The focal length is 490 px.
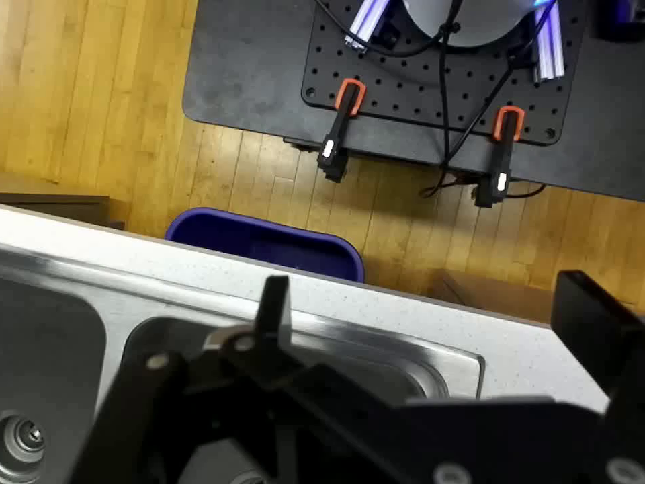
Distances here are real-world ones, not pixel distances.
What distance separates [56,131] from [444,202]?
117.0cm

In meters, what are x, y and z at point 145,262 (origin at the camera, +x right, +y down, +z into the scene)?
(-0.201, 0.023, 0.562)

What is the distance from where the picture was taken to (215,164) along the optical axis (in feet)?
4.740

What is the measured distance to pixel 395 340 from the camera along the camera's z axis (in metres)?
0.544

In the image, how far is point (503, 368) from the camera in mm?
536

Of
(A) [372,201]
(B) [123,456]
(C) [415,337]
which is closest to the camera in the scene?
(B) [123,456]

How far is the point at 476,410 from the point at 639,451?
2.8cm

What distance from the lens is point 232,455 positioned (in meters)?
0.684

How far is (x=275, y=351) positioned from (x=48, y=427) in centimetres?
73.7

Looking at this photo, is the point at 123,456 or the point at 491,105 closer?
the point at 123,456

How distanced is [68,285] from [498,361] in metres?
0.490

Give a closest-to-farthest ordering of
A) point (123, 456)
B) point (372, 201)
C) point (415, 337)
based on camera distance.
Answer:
point (123, 456) → point (415, 337) → point (372, 201)

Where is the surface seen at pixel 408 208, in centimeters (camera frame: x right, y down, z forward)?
(24.0, -9.5, 137.5)

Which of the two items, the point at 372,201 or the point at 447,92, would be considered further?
the point at 372,201

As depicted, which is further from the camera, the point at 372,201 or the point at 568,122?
the point at 372,201

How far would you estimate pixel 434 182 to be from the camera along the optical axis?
53.78 inches

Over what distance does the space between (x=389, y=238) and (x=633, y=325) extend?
1263 mm

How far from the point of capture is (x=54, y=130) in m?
1.498

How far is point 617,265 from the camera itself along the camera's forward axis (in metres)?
1.319

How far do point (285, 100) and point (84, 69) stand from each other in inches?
45.17

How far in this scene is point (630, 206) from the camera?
4.297 feet

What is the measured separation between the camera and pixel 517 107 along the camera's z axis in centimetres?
55.0

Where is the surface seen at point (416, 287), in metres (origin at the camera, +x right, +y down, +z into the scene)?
(0.263, 0.127, 1.379)
